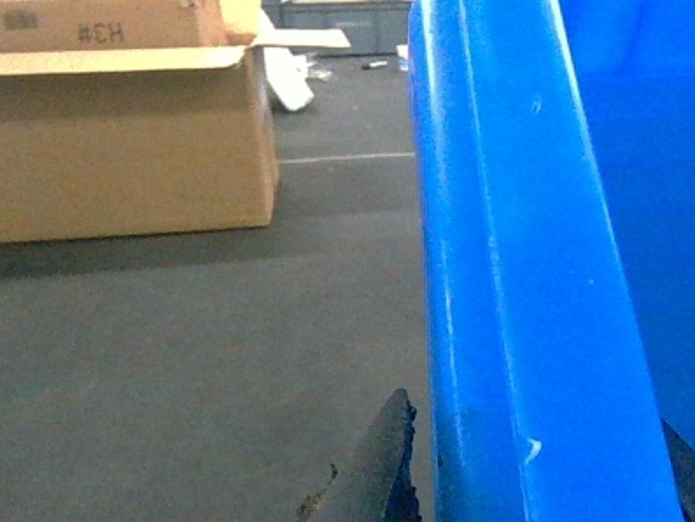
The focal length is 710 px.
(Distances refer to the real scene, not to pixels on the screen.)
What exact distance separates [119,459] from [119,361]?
0.158 meters

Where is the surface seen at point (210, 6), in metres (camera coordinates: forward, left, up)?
(1.048, 0.193, 0.366)

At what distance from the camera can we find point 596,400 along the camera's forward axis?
6.8 cm

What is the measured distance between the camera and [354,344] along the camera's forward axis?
71.5 cm

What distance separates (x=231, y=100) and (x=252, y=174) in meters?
0.104

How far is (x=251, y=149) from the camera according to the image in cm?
98.9

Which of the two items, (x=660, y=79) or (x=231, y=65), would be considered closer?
(x=660, y=79)

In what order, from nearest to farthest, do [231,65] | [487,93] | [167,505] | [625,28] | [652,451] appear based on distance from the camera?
[652,451]
[487,93]
[625,28]
[167,505]
[231,65]

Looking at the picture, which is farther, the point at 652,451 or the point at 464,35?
the point at 464,35

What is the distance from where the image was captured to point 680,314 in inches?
9.14

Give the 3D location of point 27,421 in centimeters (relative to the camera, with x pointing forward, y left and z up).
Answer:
(63.4, 26.7, -13.5)

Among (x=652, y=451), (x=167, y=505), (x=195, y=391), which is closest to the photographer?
(x=652, y=451)

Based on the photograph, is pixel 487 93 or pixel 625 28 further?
pixel 625 28

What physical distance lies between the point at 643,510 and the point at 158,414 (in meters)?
0.602

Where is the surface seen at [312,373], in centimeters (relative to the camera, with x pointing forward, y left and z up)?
(66.9, 3.1, -10.5)

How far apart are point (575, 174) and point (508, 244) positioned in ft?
0.046

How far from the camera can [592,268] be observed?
0.247 ft

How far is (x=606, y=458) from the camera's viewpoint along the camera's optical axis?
67mm

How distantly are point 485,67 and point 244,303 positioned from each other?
735mm

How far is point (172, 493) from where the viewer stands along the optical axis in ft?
1.747

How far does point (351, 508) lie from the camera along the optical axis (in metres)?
0.081

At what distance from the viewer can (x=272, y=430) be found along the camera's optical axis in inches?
23.42

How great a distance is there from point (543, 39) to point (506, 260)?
0.126ft
